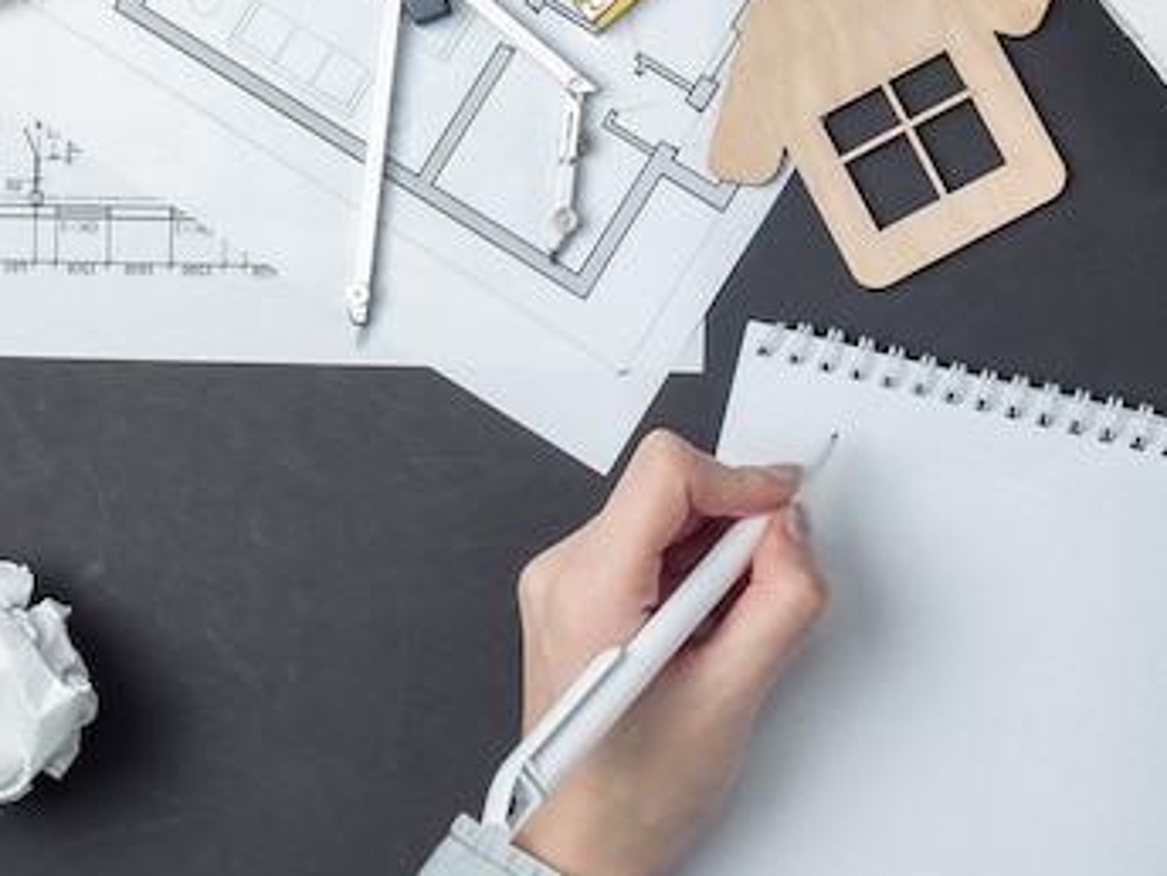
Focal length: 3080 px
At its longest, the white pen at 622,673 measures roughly 12.5 centimetres.
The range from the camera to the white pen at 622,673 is 74.3 centimetres.
